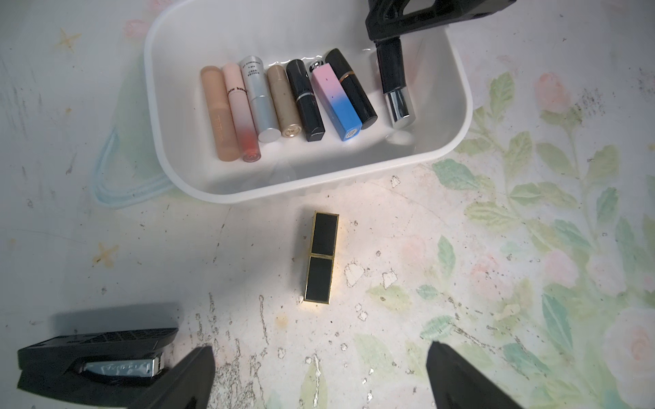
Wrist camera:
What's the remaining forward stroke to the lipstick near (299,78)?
Roughly 19.9 cm ahead of the tips.
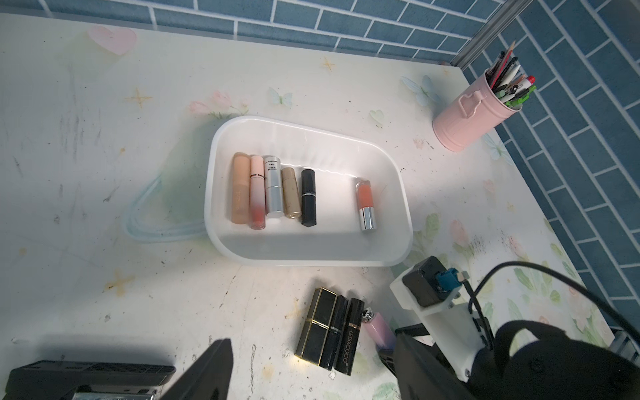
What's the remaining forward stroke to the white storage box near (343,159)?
Roughly 27.4 cm ahead of the tips.
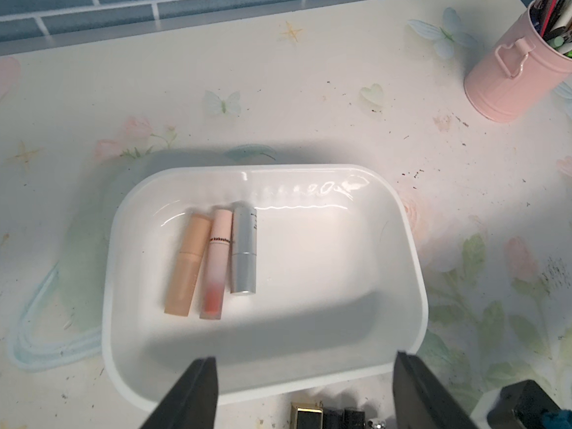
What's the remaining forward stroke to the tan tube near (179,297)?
Roughly 14.5 cm ahead of the tips.
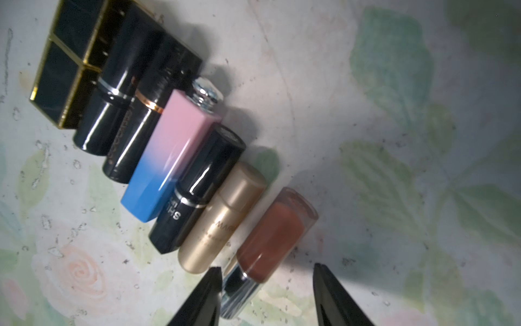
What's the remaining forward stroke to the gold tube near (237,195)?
Roughly 1.3 cm ahead of the tips.
